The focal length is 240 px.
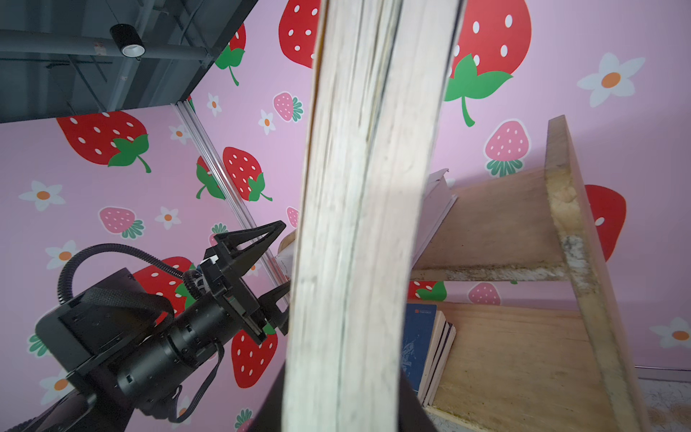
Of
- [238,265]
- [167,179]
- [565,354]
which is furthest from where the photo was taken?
[167,179]

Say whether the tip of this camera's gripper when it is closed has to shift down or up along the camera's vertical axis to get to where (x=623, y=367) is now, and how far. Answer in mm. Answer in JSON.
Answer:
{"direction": "down", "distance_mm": 52}

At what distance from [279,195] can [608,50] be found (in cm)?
73.6

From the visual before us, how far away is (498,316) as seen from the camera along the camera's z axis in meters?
0.409

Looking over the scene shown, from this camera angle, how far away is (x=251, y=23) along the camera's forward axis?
592 millimetres

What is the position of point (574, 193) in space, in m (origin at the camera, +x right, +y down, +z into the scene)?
(0.148, -0.010, 0.154)

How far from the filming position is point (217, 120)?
0.772 meters

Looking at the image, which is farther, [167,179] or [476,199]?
[167,179]

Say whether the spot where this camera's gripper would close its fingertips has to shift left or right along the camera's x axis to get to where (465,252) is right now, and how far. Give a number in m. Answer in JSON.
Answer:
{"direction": "right", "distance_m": 0.119}

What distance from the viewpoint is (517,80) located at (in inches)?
15.44

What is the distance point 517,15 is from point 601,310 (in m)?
0.404

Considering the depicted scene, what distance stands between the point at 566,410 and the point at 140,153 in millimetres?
988

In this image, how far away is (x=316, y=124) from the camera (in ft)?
0.197

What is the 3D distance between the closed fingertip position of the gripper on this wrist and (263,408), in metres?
0.034

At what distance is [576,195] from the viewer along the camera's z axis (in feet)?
0.502

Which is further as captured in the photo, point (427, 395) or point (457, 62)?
point (457, 62)

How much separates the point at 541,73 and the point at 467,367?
0.436 meters

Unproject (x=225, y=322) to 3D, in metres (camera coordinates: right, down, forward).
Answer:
(-0.126, 0.114, 0.264)

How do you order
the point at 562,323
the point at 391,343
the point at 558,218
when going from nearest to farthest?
the point at 391,343 < the point at 558,218 < the point at 562,323

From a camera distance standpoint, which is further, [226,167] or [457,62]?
[226,167]

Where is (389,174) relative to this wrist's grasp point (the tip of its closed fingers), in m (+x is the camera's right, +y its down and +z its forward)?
(0.012, -0.059, -0.038)

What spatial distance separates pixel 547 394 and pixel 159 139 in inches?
39.43

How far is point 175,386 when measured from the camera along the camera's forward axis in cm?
25.0

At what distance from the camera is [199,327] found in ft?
0.832

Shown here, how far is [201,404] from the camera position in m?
0.652

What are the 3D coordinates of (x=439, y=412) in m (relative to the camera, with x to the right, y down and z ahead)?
(0.024, 0.046, 0.059)

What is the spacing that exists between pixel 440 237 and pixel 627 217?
363 millimetres
